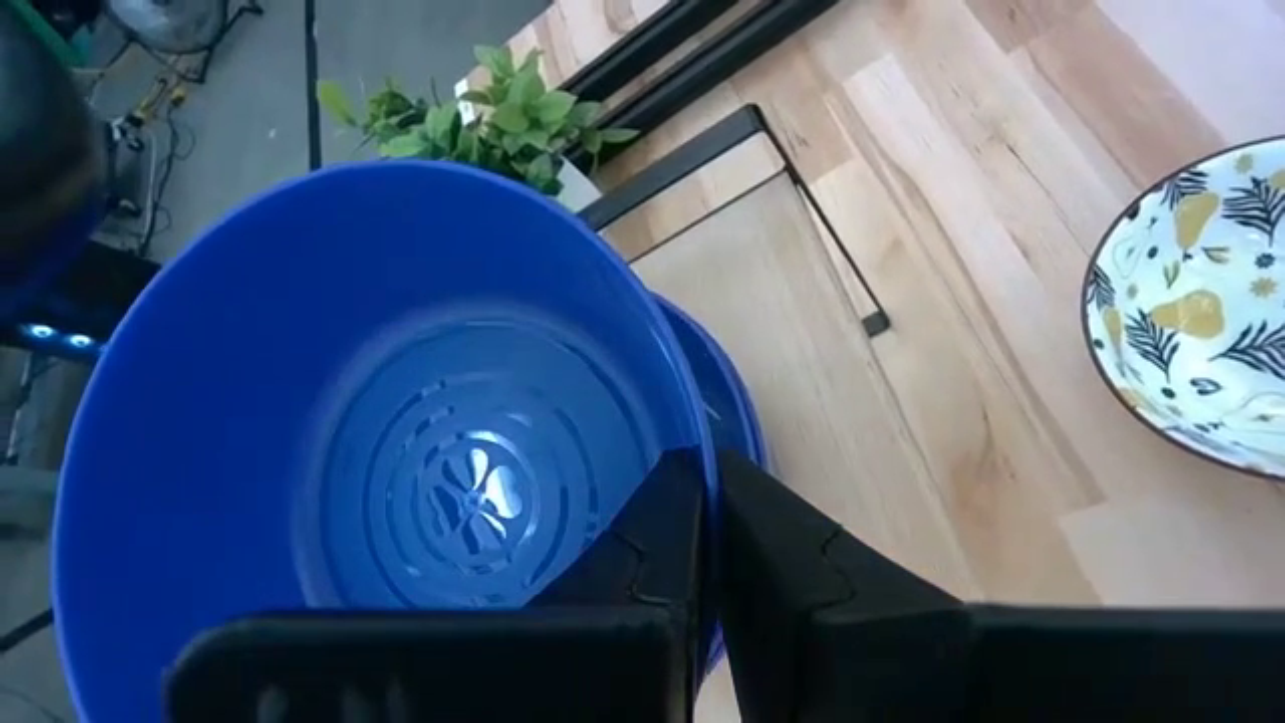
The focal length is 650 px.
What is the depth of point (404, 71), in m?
2.400
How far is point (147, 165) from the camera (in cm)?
352.6
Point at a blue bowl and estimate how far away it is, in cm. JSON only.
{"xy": [390, 402], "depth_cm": 15.0}
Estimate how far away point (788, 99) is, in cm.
41.0
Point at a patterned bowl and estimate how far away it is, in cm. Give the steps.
Position in the image: (1185, 280)
Opposite edges: (1183, 169), (1183, 446)
Span in the image = 446 - 169 = 277 px
True span: about 10.2 cm
Depth = focal length * true span / span in the image = 650 * 10.2 / 277 = 23.9 cm
